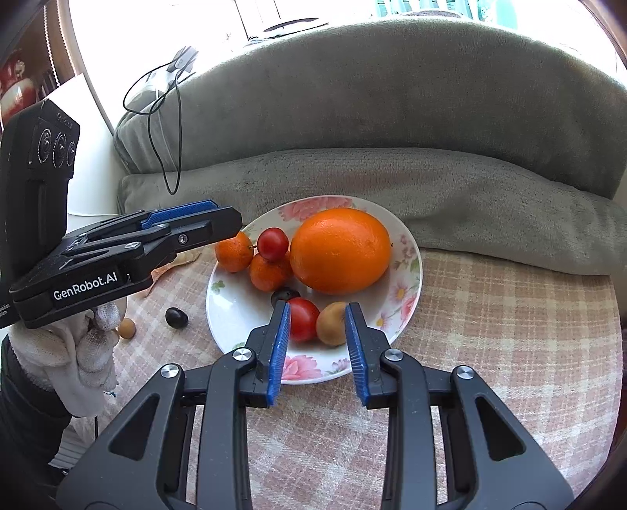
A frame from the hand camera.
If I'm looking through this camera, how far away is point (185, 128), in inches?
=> 10.8 in.
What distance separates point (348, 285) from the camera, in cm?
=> 16.3 cm.
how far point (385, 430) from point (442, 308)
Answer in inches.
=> 4.0 in.
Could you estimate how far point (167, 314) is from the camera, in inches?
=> 8.1 in.
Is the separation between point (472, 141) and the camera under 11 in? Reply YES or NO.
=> YES.
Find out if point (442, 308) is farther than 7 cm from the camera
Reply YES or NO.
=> YES.
